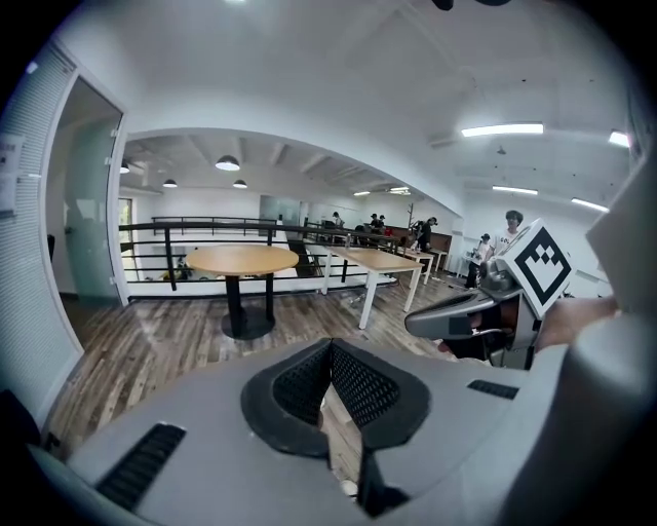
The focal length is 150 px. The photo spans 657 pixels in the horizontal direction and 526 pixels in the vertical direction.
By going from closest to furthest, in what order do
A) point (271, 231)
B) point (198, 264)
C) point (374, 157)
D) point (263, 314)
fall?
point (198, 264) → point (263, 314) → point (271, 231) → point (374, 157)

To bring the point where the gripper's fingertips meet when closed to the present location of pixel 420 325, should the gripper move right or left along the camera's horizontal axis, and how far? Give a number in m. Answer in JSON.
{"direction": "right", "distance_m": 0.097}

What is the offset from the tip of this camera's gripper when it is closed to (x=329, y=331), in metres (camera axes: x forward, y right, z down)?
(1.442, -0.012, 0.670)

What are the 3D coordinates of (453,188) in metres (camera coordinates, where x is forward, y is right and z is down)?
(3.609, 3.633, -2.174)

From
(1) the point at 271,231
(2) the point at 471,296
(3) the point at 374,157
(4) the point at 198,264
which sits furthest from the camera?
(3) the point at 374,157

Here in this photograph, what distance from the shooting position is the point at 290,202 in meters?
6.886

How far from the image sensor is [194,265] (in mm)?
847

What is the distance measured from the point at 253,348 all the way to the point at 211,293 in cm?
108.1

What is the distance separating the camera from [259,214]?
6.315 metres

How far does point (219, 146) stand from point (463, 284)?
8.784 meters

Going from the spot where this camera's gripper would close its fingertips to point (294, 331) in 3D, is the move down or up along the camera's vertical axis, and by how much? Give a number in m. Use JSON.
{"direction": "down", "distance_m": 0.644}

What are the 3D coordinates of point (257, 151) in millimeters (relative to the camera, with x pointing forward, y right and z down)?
(4562, -2569, -3951)

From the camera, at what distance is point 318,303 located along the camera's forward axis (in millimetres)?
2067

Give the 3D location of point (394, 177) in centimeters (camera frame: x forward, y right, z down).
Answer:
(250.5, 118.6, -155.1)

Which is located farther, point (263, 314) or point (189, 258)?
point (263, 314)

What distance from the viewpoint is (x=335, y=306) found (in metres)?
2.042

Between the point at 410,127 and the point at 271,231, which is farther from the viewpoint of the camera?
the point at 410,127

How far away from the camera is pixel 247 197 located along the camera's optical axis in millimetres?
5939

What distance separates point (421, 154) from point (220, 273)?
13.664 ft

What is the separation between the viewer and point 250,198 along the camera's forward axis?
6004mm

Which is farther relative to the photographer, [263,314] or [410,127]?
[410,127]

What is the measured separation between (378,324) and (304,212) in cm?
609.9

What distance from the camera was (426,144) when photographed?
277.0 cm

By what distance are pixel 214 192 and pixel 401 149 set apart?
677.3cm

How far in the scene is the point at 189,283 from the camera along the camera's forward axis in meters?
1.758

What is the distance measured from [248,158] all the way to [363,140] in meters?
5.189

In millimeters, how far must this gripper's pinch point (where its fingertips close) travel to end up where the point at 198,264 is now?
1180
